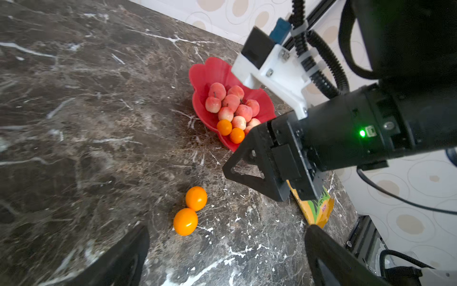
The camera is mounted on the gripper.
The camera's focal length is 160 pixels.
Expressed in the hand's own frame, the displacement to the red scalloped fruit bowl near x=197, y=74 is 6 cm left, 6 cm up and 30 cm forward.
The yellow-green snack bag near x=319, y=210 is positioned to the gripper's right.
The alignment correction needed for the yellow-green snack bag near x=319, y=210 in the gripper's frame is 23 cm right and 24 cm down.
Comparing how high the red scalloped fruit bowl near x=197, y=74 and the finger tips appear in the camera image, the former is higher.
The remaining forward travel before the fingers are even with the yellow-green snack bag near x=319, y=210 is 22 cm.
